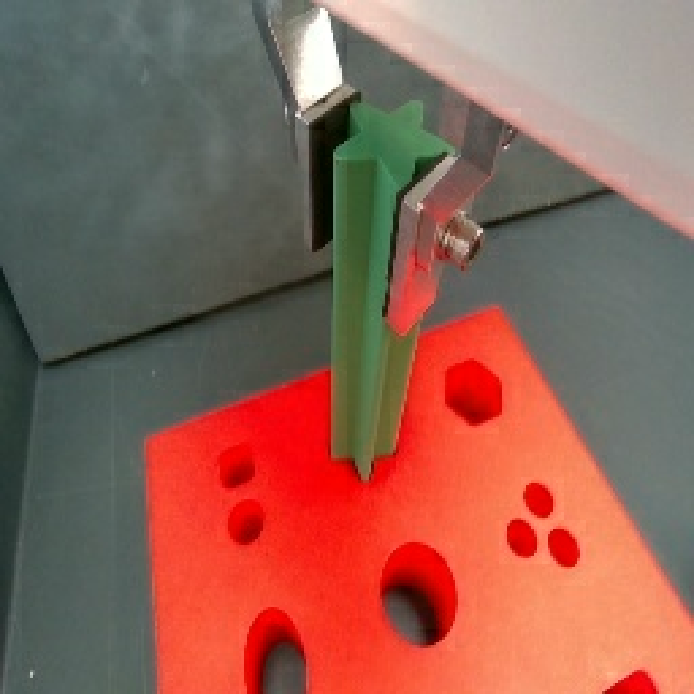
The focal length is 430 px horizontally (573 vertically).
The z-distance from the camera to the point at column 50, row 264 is 0.319 meters.
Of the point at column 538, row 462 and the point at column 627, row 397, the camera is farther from the point at column 627, row 397.
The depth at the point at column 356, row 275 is 0.149 meters.
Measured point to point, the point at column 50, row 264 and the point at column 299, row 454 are 0.233 meters apart.
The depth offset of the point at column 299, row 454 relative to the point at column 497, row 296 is -0.128 meters.
